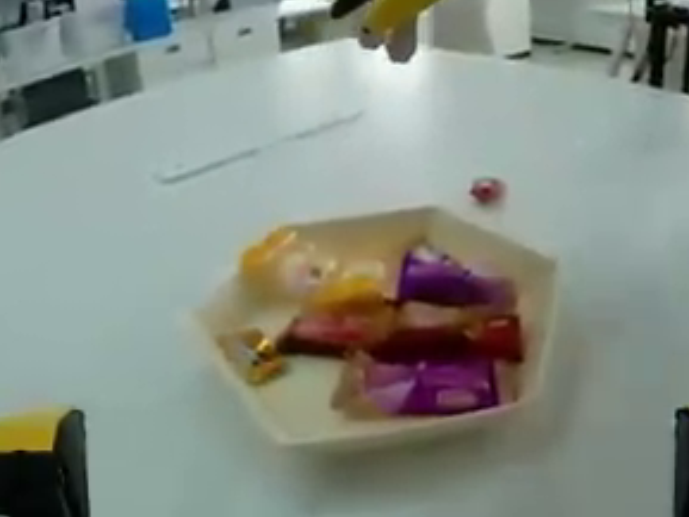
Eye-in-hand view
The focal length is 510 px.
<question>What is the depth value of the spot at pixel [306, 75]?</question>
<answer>0.965m</answer>
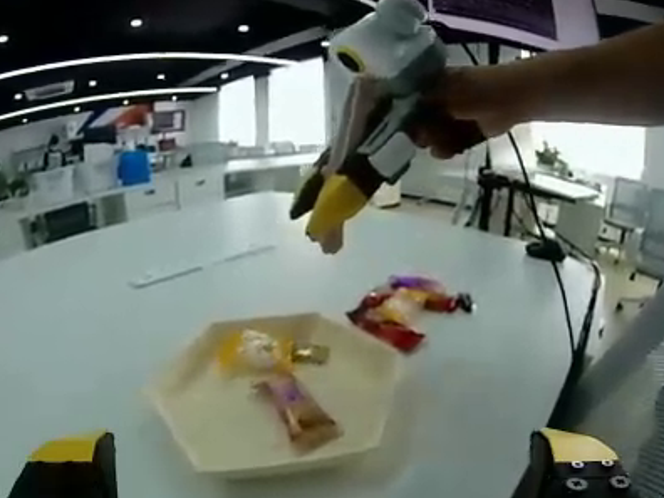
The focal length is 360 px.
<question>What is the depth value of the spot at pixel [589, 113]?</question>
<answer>0.227m</answer>
